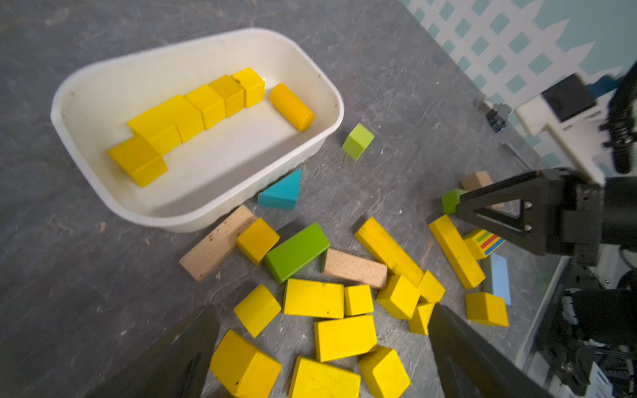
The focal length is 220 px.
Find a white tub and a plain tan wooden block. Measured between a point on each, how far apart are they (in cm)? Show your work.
White tub: at (240, 155), depth ≈ 26.9 cm
Plain tan wooden block: at (204, 257), depth ≈ 20.5 cm
Difference across the image ≈ 9.9 cm
Depth difference = 26.9 - 20.5 = 6.4 cm
Distance = sqrt(difference across the image^2 + depth difference^2) = sqrt(9.9^2 + 6.4^2) = 11.8 cm
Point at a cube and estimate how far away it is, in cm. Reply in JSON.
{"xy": [136, 156], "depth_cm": 20.4}
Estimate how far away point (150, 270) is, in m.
0.200
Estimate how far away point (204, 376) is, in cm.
8.9
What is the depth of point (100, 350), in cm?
17.1
